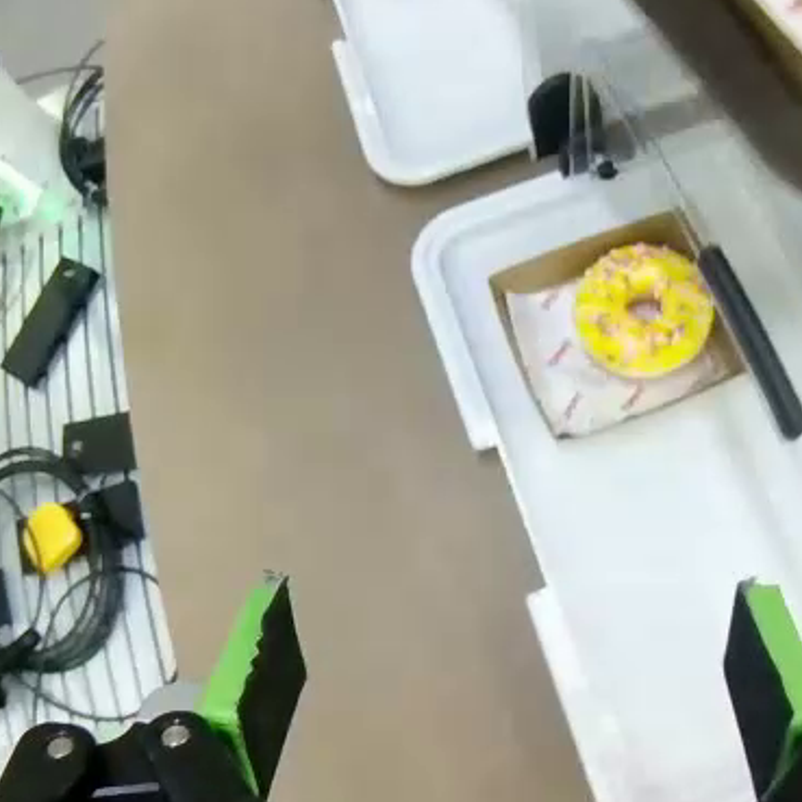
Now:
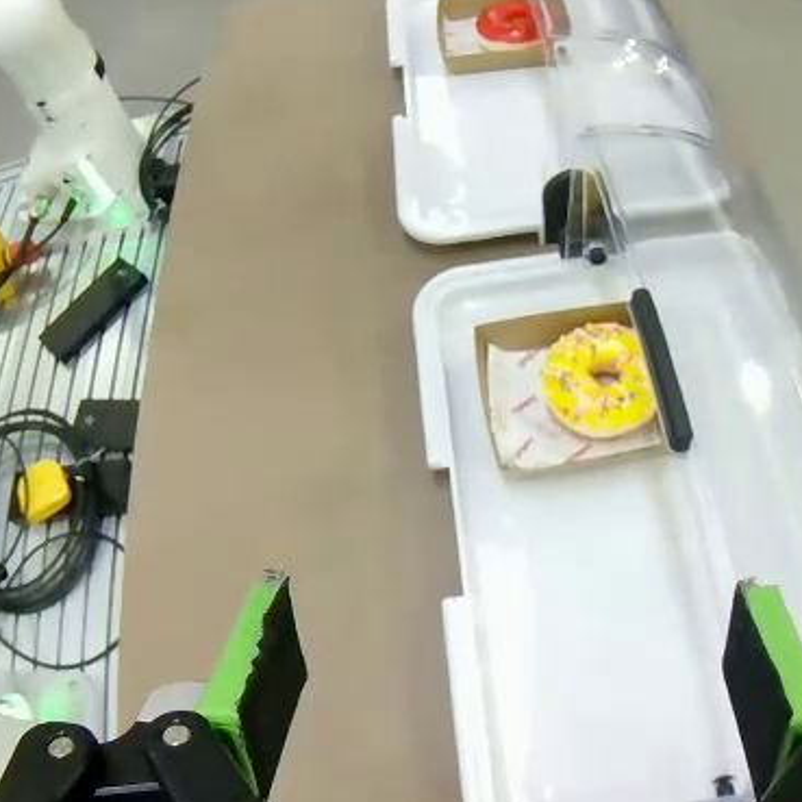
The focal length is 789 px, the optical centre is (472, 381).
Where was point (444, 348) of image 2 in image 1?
[457, 306]
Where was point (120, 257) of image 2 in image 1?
[63, 255]
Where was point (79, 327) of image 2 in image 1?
[39, 344]
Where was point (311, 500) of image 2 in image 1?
[352, 509]
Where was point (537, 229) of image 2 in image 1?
[527, 147]
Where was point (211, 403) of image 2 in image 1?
[212, 419]
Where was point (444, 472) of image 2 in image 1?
[493, 451]
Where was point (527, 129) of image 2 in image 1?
[486, 29]
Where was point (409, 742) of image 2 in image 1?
[522, 748]
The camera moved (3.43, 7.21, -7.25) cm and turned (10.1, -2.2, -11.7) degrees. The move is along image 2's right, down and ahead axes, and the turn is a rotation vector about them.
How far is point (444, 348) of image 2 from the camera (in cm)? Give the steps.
Same point in image 1: (457, 306)
Lens distortion: small
With the camera's turn undone = (457, 306) rotated by (-10.1, 2.2, 11.7) degrees = (488, 446)
Parallax in y = 446 − 348 = 98 px
Pixels from centre = 446 − 381 = 65 px
Depth = (focal length × move down − pixels from centre × move ahead) / parallax = (789 × 7.21 − 65 × (-7.25)) / 98 = (5688.69 − (-471.25)) / 98 = 6159.94 / 98 = 62.9 cm
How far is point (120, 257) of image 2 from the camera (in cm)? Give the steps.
Same point in image 1: (63, 255)
Lens distortion: too large to triangulate
Estimated depth ≈ 92.6 cm
